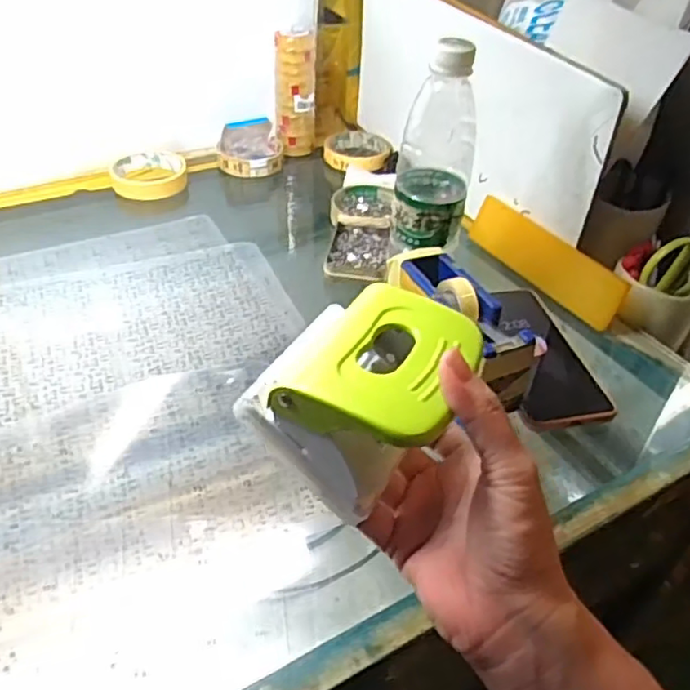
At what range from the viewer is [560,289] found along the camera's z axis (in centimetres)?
62.0

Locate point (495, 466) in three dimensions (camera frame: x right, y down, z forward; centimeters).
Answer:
(6.4, 5.1, 27.2)

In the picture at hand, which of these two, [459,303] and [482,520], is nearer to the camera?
[482,520]

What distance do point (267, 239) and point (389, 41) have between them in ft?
1.044

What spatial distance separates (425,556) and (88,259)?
0.480 meters

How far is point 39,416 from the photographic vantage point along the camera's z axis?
47.6cm

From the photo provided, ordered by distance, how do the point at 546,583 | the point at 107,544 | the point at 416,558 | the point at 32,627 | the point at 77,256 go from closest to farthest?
the point at 546,583, the point at 416,558, the point at 32,627, the point at 107,544, the point at 77,256

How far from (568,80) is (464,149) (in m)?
0.129

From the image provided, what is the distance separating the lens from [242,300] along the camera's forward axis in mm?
601

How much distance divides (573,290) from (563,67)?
20.1cm

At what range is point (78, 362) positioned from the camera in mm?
524

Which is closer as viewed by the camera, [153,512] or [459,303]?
[153,512]

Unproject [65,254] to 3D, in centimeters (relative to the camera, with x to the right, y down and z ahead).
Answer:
(-27.8, -9.0, 64.3)

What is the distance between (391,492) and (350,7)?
71.1 centimetres

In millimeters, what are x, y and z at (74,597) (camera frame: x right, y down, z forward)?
(-155, 145, 371)

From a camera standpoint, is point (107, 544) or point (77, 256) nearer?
point (107, 544)

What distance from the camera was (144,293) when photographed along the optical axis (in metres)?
0.600

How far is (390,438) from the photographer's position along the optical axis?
0.262m

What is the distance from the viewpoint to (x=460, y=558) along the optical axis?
11.32 inches

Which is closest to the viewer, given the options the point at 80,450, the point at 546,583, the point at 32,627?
the point at 546,583

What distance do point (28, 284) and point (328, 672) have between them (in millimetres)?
448

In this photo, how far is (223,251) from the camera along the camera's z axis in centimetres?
66.4

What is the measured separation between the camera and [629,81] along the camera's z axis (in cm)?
59.7
